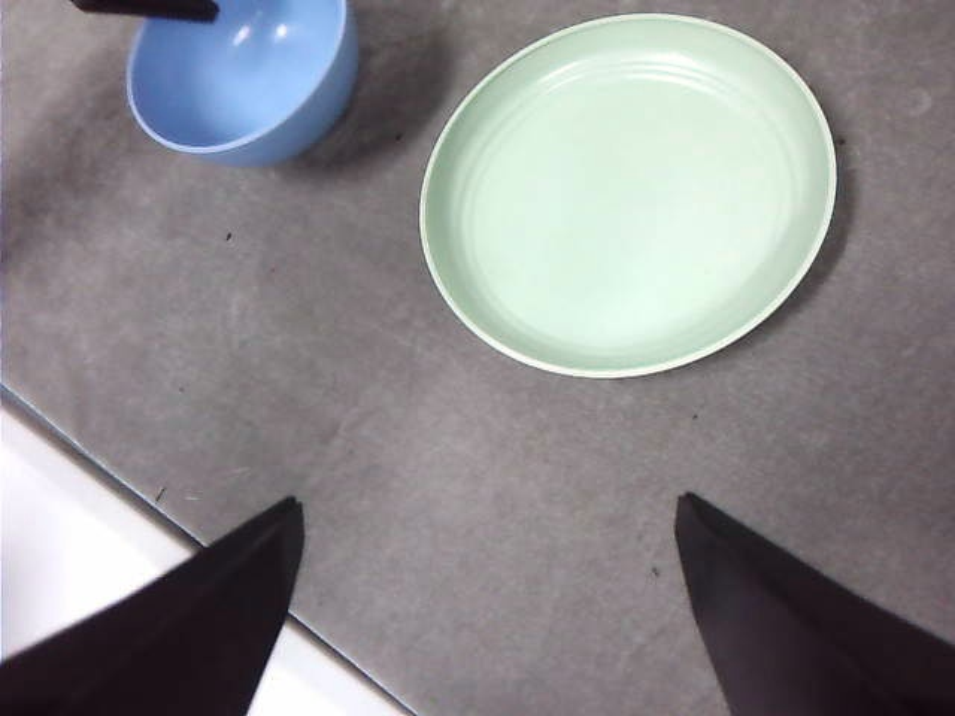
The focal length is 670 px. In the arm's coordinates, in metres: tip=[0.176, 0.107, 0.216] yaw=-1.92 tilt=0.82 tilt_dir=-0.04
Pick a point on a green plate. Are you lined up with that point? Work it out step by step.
Green plate: at (628, 194)
Where the gripper would land if it went straight down: (626, 589)
Offset right in the picture ≈ 0.016 m
Offset up in the picture ≈ 0.198 m
Picture right, in the arm's axes = (cos(yaw), sin(yaw)) = (cos(-1.92), sin(-1.92)) = (-0.342, -0.940)
Picture up, in the arm's axes = (-sin(yaw), cos(yaw)) = (0.940, -0.342)
Move = offset right · picture right + offset up · picture up = 0.016 · (-0.342, -0.940) + 0.198 · (0.940, -0.342) = (0.181, -0.083) m
Goal = tip + move = (0.176, 0.107) + (0.181, -0.083) = (0.357, 0.024) m
Distance to move = √(0.181² + (-0.083)²) = 0.199 m
Lined up (within 0.02 m)? 0.199 ≥ 0.02, so no
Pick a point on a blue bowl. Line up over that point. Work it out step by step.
Blue bowl: at (243, 88)
Where the gripper would land if it went straight down: (626, 589)
Offset right in the picture ≈ -0.218 m
Offset up in the picture ≈ 0.307 m
Picture right, in the arm's axes = (cos(yaw), sin(yaw)) = (cos(-1.92), sin(-1.92)) = (-0.342, -0.940)
Picture up, in the arm's axes = (-sin(yaw), cos(yaw)) = (0.940, -0.342)
Move = offset right · picture right + offset up · picture up = -0.218 · (-0.342, -0.940) + 0.307 · (0.940, -0.342) = (0.363, 0.100) m
Goal = tip + move = (0.176, 0.107) + (0.363, 0.100) = (0.539, 0.207) m
Distance to move = √(0.363² + 0.100²) = 0.377 m
Lined up already (within 0.02 m)? 0.377 ≥ 0.02, so no
